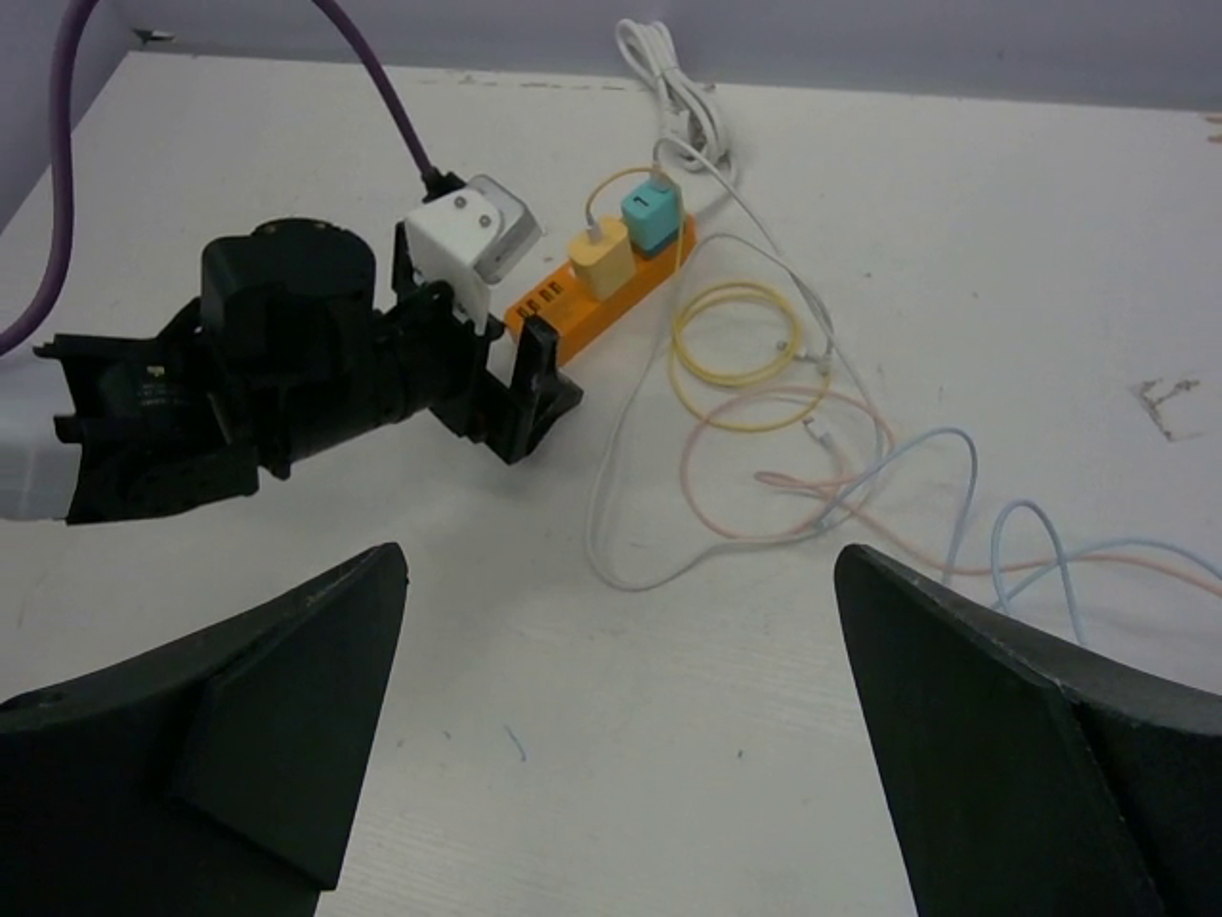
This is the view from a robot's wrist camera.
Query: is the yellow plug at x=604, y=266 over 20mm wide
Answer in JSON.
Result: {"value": true}
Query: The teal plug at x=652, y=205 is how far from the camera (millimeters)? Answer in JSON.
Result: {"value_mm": 511}
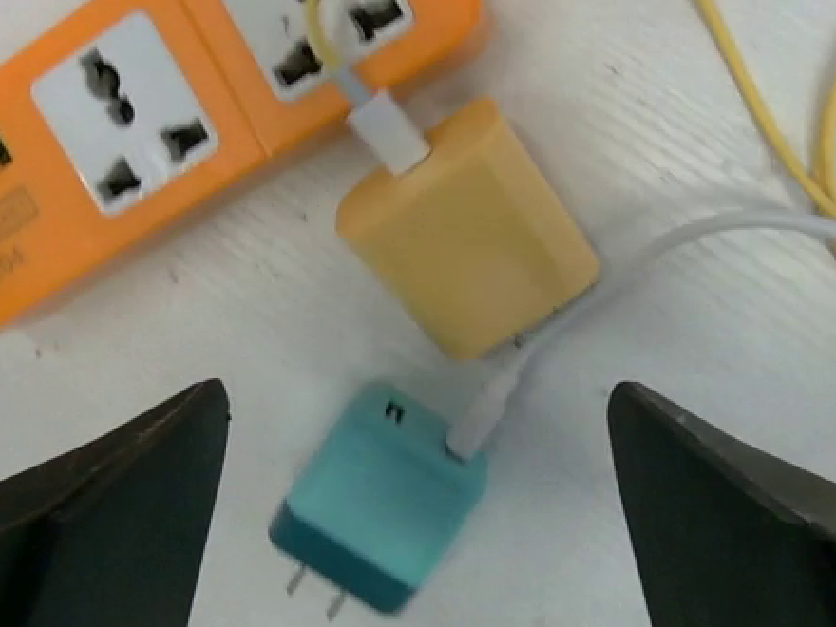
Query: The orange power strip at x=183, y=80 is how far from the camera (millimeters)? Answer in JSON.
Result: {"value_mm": 159}
